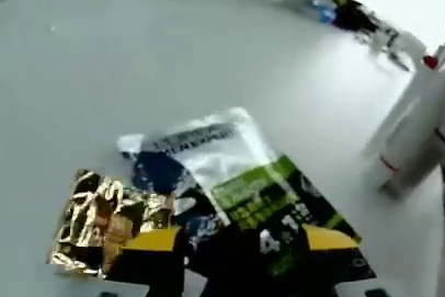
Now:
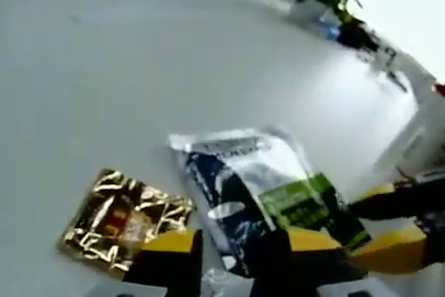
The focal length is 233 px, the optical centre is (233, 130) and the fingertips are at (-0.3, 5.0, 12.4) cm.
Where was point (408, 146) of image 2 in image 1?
[393, 130]
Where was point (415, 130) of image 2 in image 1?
[403, 112]
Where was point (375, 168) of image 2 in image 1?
[361, 156]
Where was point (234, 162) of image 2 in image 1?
[183, 157]
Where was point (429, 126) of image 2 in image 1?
[417, 106]
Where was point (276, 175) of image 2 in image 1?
[232, 165]
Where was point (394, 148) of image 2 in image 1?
[380, 133]
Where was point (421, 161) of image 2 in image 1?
[408, 149]
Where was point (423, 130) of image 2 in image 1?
[411, 111]
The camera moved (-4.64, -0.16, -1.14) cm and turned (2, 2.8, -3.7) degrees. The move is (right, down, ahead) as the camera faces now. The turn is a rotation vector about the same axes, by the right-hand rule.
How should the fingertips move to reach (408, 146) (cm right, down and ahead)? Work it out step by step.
Same point in image 1: (393, 130)
Lens distortion: too large to triangulate
Depth ~ 19.2 cm
Right of the camera ~ 18.1 cm
Down from the camera ~ 1.7 cm
Offset = (right, down, depth) - fingertips = (18.1, 1.7, 19.2) - (-0.3, 5.0, 12.4) = (18.4, -3.3, 6.8) cm
Is that point where the fingertips would close? no
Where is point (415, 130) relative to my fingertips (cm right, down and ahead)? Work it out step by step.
Same point in image 1: (403, 112)
Lens distortion: too large to triangulate
Depth ~ 19.1 cm
Right of the camera ~ 19.3 cm
Down from the camera ~ 0.1 cm
Offset = (right, down, depth) - fingertips = (19.3, 0.1, 19.1) - (-0.3, 5.0, 12.4) = (19.6, -4.9, 6.7) cm
Is that point where the fingertips would close? no
